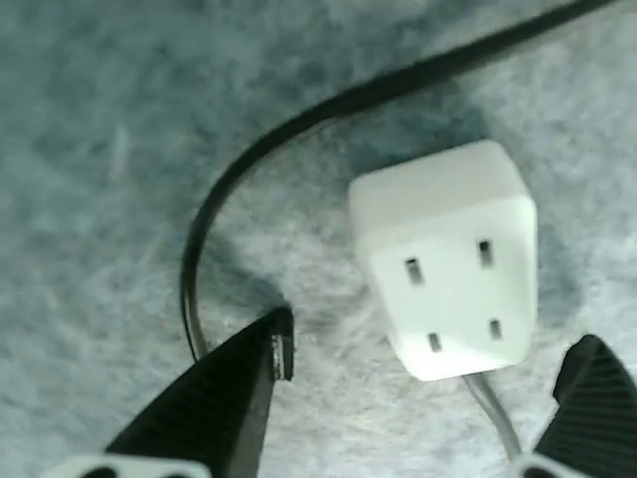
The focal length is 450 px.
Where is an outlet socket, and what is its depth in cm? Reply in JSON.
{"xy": [443, 259], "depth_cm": 8.4}
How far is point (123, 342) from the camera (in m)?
0.124
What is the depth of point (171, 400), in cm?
8.8
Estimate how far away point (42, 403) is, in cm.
14.7
